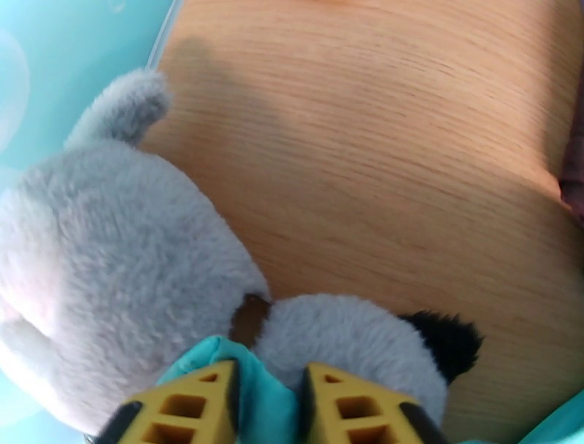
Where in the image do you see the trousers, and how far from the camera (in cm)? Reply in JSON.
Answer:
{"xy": [266, 402], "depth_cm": 8.0}

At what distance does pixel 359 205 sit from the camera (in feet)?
0.482

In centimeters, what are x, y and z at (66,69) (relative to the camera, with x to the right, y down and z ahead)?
(-16.5, -12.2, 17.2)

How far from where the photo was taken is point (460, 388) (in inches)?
5.17

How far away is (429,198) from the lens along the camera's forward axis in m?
0.134

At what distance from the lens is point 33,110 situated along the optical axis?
16.2cm

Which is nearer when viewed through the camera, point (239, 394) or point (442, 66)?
point (239, 394)

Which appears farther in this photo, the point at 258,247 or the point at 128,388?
the point at 258,247

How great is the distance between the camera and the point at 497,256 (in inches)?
4.81

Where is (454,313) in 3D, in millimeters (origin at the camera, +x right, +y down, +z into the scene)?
(93, 46, 132)

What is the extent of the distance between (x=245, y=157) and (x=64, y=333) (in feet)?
0.415

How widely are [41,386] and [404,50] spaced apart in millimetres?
229

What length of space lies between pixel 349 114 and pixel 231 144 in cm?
6.7

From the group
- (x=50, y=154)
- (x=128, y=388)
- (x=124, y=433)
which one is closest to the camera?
(x=124, y=433)

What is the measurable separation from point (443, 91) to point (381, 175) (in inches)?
2.23

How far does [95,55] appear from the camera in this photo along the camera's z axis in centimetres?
19.1

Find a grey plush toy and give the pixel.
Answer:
(109, 255)

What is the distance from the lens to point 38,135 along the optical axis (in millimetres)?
175

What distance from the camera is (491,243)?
0.123 metres
